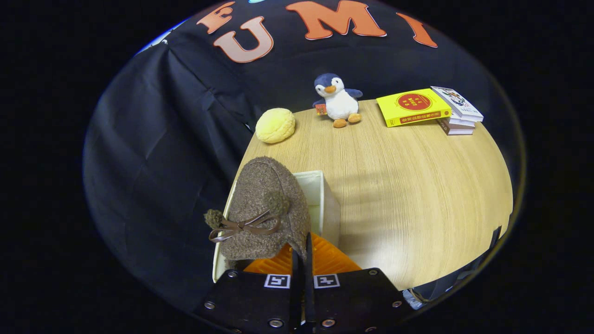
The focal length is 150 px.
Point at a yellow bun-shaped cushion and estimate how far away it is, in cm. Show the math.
Location: (274, 125)
Opposite edges: (255, 126), (295, 126)
Apparent span = 295 - 255 = 40 px
Real span ~ 15.2 cm
Distance from the camera = focal length * real span / apparent span = 150 * 15.2 / 40 = 57.0 cm
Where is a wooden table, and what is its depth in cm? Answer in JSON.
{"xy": [417, 185], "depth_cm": 30.9}
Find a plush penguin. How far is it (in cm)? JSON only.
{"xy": [338, 100], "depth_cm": 45.3}
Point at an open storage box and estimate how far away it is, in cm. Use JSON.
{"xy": [325, 204], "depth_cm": 21.8}
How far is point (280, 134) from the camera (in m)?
0.548
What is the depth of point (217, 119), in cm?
79.7
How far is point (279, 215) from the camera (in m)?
0.126
